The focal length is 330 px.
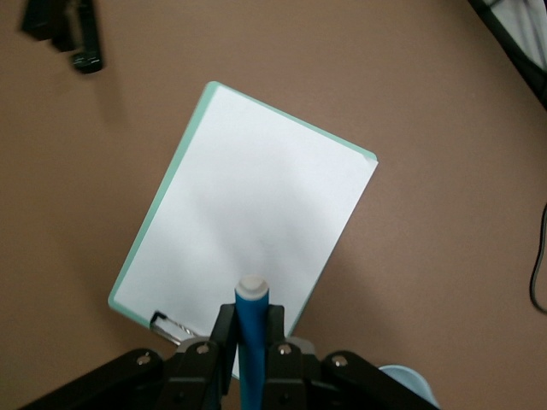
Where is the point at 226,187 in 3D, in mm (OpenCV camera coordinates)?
(-59, -23, 396)

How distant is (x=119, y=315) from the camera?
0.414 metres

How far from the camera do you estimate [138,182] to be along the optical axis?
411mm

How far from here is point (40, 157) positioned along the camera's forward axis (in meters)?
0.428

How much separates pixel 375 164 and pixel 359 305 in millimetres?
162

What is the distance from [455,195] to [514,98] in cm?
12.2

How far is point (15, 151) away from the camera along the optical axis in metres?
0.433

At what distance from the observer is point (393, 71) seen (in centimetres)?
37.4

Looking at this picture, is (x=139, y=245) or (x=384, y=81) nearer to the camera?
(x=384, y=81)

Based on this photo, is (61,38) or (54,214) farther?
(54,214)

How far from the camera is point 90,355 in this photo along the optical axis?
0.419 metres

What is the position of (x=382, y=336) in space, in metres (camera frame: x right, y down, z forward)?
(0.122, 0.148, 0.374)

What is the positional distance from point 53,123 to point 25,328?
0.272 m

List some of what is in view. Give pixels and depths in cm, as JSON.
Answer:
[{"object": "marker", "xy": [251, 337], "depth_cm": 14.8}]

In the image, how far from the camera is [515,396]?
357mm

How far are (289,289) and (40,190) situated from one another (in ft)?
1.136

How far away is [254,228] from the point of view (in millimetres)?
391
